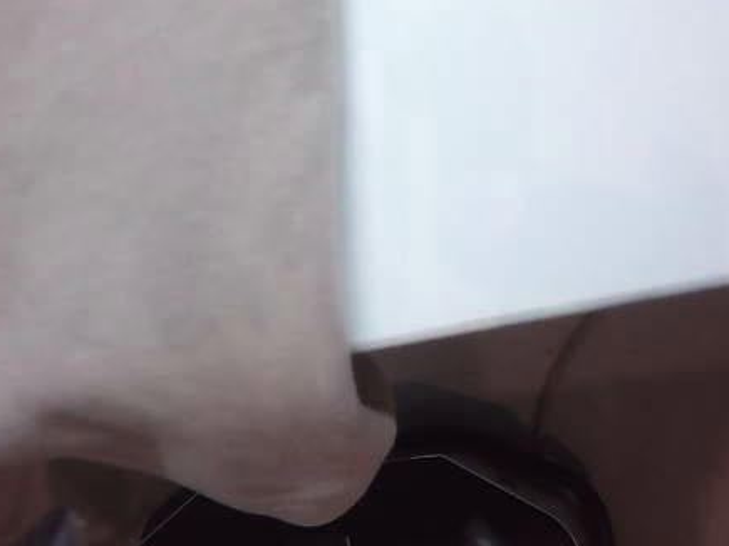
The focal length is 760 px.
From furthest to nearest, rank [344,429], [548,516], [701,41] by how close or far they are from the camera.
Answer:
1. [548,516]
2. [344,429]
3. [701,41]

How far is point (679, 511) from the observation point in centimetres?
84.2

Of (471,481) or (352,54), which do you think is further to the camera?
(471,481)

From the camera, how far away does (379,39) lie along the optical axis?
118 mm

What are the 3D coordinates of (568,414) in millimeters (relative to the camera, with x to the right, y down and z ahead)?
(226, 156, 861)

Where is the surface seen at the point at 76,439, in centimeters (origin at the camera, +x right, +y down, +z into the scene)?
(-5.3, 3.0, 14.0)

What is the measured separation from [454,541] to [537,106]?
0.749 meters

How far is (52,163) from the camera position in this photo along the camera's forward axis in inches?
5.36

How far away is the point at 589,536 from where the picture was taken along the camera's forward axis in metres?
0.803

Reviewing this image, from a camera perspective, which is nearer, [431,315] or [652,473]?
[431,315]

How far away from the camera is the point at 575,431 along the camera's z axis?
862 millimetres

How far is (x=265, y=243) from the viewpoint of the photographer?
0.416 feet

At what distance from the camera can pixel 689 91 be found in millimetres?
107

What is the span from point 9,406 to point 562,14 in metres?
0.118

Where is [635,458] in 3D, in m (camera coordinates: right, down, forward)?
(0.293, 0.199, 0.848)

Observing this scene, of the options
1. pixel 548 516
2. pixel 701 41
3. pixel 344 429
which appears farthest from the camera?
pixel 548 516

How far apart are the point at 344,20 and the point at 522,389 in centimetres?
78.8

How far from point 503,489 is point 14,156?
28.11 inches

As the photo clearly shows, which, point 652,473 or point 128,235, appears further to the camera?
point 652,473

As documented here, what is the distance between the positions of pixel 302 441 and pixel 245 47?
0.216ft

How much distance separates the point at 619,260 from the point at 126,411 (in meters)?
0.085

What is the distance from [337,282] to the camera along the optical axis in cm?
12.4

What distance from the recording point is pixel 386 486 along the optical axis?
2.655ft
